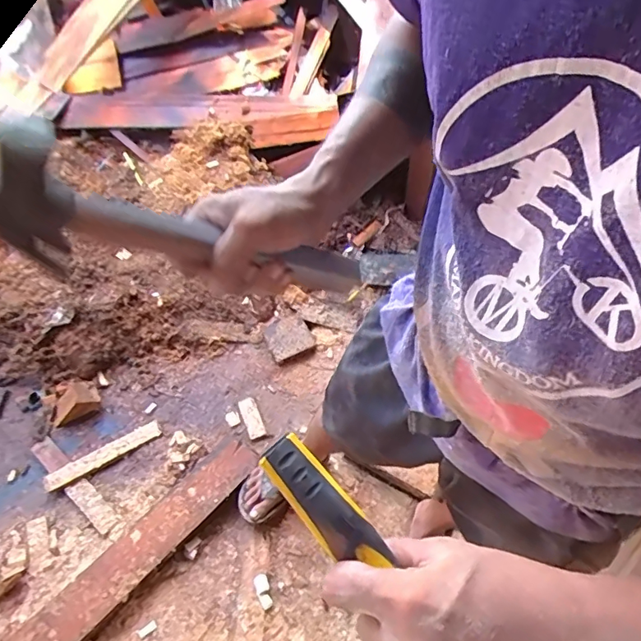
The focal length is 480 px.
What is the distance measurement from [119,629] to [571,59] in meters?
1.283

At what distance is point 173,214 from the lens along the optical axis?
1.514 metres

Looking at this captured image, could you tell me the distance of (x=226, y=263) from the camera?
0.342m

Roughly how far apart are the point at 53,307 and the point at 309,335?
29.46 inches

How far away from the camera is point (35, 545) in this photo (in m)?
1.160

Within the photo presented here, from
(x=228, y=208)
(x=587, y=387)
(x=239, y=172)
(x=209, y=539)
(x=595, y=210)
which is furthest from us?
(x=239, y=172)

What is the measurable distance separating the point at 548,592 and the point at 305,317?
1239mm

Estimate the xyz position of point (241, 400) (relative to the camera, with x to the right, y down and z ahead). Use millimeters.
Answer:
(-223, 226, 1352)

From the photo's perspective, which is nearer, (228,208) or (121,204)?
(228,208)

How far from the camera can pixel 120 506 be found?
120.9cm

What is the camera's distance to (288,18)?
1734 millimetres

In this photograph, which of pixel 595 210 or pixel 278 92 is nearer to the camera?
pixel 595 210

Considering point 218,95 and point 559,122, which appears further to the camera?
point 218,95

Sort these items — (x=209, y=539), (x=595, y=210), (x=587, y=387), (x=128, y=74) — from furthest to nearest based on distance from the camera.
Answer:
(x=128, y=74), (x=209, y=539), (x=587, y=387), (x=595, y=210)

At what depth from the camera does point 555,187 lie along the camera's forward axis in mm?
228

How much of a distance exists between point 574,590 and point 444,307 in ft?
0.616

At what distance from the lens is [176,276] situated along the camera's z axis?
4.772 feet

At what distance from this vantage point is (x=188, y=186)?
152.0cm

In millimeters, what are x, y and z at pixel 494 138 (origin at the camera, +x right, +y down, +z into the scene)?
(86, -90, 238)

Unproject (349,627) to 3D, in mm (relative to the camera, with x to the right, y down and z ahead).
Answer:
(63, 659, 1028)

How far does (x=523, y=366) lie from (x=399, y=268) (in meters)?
1.231

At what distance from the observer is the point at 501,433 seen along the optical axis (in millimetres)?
374

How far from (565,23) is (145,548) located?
121.6 centimetres
